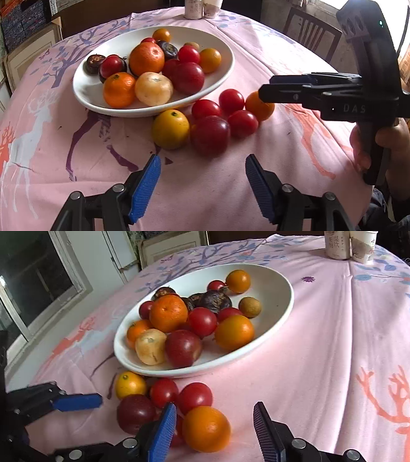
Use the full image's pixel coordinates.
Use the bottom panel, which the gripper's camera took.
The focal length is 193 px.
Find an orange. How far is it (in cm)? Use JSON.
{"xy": [206, 429], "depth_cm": 12.8}
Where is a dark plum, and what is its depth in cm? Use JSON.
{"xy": [136, 413], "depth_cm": 15.4}
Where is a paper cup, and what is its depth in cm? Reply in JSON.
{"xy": [362, 243], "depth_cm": 26.9}
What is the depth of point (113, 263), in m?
1.259
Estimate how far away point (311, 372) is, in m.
0.167
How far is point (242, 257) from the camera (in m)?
0.464
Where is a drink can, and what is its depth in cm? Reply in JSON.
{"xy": [336, 240], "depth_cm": 30.9}
